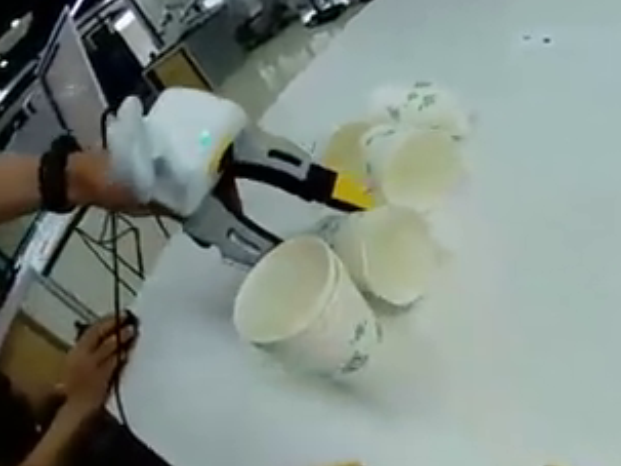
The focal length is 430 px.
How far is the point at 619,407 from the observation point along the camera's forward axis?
0.574 ft

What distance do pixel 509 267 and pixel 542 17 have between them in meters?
0.467

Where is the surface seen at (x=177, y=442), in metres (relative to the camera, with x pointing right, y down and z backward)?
(-0.141, 0.190, -0.367)

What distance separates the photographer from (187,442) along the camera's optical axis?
14.13 inches

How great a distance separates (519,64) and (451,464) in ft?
1.487

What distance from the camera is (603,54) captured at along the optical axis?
383mm

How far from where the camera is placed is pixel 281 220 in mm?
497

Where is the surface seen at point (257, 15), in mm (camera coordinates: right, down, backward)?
(-834, -2664, -4898)

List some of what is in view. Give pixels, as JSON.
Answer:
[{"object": "open white cup", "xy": [302, 308]}]

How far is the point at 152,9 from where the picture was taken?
5.165m

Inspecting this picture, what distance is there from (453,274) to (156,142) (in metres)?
0.228

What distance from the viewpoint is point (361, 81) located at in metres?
0.657

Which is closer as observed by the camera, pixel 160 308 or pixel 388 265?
pixel 388 265

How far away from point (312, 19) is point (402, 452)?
16.260 feet

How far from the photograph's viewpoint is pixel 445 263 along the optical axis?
0.318m

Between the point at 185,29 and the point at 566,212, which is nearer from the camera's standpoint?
the point at 566,212

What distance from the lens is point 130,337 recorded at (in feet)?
1.722

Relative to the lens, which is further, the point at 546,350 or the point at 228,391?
the point at 228,391
